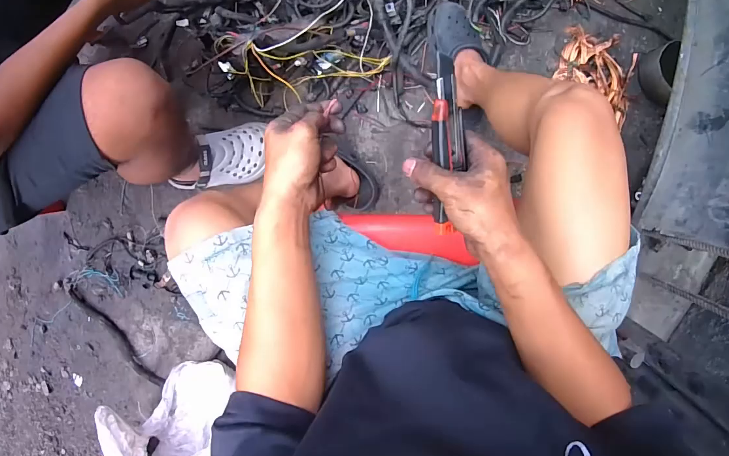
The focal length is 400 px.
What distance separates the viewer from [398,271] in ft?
1.47

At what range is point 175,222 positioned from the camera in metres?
0.40

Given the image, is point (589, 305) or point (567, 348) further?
point (589, 305)

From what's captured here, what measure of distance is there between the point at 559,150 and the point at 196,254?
374 millimetres

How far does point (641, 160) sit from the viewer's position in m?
0.82

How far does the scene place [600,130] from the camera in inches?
13.07

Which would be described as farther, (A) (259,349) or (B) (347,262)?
(B) (347,262)

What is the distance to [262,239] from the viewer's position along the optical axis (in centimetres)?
35.0

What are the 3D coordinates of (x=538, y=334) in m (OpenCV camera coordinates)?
(0.143, 0.085, 0.300)

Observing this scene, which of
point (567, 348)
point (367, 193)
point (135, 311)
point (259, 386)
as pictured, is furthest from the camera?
point (135, 311)

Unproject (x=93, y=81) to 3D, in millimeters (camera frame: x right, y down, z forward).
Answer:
(-312, -175, 365)

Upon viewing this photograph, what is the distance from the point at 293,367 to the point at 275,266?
91mm

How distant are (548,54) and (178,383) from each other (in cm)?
124.1

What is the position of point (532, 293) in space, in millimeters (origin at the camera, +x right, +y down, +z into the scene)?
(135, 52, 301)

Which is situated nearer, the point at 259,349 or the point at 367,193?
the point at 259,349

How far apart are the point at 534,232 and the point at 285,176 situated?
0.806 ft

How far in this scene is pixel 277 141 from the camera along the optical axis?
0.36 metres

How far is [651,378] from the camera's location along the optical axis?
16.70 inches

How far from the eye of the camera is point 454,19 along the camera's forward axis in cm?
74.0

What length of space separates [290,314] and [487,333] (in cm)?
17.3

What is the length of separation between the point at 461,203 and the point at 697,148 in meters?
0.54

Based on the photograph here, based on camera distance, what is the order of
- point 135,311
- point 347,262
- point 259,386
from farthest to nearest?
point 135,311, point 347,262, point 259,386

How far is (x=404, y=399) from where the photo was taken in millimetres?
317
